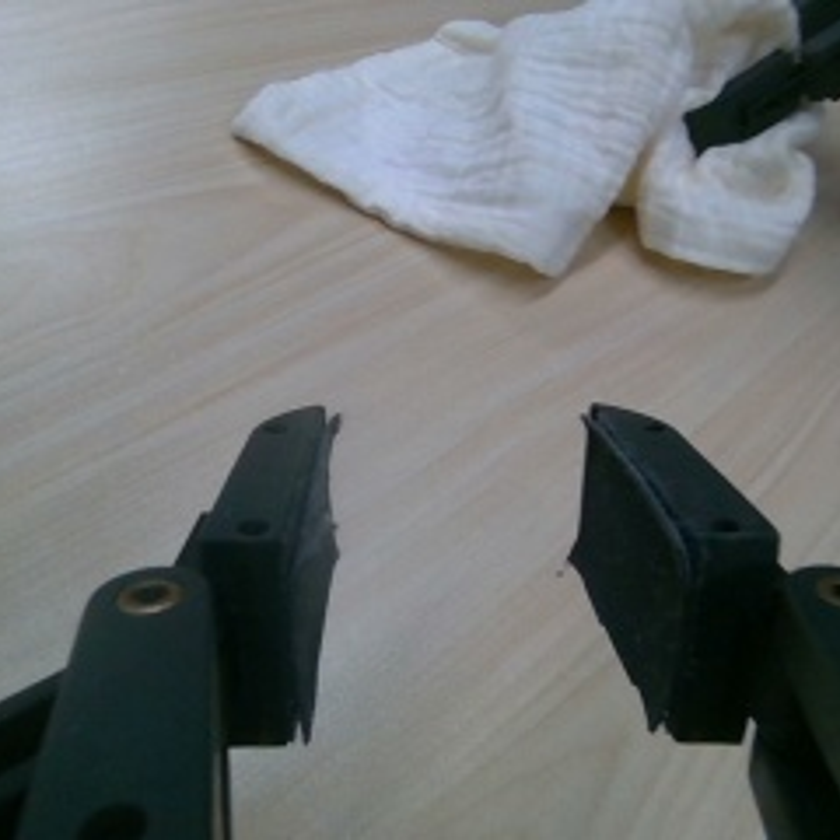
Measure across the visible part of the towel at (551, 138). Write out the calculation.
Physical size ≈ 20.8 cm
Opposite edges: (253, 143), (813, 134)
Size in the image = √((813 - 253)² + (143 - 134)²) = 560 px
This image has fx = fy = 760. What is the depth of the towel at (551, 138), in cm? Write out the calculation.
Depth = focal length × physical size / size in the image = 760 × 20.8 / 560 = 28.2 cm
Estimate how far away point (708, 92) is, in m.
0.28
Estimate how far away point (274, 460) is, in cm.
8.8
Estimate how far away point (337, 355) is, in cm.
21.3
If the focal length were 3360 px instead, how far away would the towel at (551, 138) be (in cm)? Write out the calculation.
Depth = focal length × physical size / size in the image = 3360 × 20.8 / 560 = 124.8 cm
